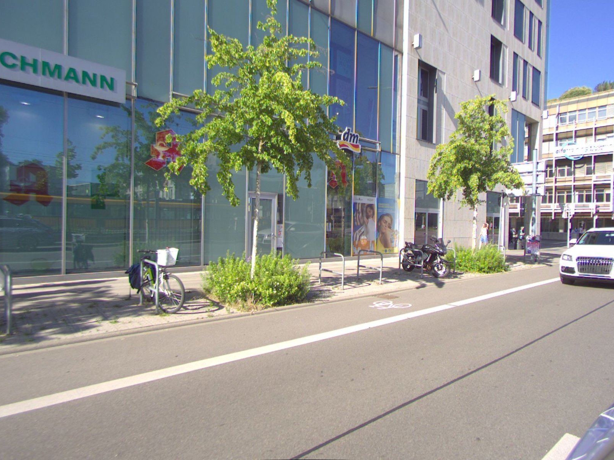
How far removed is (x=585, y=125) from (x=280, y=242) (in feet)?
205

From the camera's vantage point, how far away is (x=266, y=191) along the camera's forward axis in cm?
1269

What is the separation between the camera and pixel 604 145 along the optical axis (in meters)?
54.6

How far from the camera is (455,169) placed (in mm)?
13506

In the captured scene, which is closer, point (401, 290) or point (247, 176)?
point (401, 290)

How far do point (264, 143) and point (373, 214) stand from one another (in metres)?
8.93

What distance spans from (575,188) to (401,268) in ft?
196

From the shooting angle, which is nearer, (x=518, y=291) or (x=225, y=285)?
(x=225, y=285)

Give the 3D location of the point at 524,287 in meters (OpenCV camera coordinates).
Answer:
(5.69, 1.45, 10.01)

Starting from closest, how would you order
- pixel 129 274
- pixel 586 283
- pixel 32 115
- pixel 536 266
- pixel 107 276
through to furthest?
pixel 129 274, pixel 32 115, pixel 107 276, pixel 586 283, pixel 536 266

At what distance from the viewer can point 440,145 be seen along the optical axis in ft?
51.9

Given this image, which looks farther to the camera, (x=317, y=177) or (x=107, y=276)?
(x=317, y=177)

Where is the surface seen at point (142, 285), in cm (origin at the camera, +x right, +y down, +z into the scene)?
(-308, 99, 714)

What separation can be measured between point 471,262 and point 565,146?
188 feet

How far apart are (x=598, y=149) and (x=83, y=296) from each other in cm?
6796

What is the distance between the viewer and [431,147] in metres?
18.5

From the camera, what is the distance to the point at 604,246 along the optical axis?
10293mm

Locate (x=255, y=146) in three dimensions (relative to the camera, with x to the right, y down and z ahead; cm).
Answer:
(-112, -175, 826)

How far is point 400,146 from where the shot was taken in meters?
17.5

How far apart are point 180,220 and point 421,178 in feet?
38.6

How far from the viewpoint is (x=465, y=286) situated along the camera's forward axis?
33.5ft

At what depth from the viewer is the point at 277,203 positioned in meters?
13.0

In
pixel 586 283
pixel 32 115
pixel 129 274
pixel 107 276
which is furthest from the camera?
pixel 586 283
